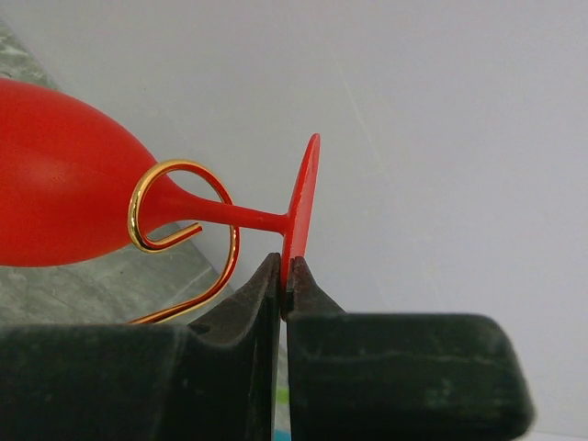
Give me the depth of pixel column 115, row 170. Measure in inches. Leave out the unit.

5.3

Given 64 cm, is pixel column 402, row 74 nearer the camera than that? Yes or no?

Yes.

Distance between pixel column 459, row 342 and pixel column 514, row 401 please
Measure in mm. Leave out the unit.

6

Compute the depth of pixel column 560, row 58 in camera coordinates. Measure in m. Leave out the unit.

0.242

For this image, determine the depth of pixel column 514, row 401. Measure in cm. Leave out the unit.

3.0

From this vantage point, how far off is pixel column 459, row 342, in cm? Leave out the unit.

3.3

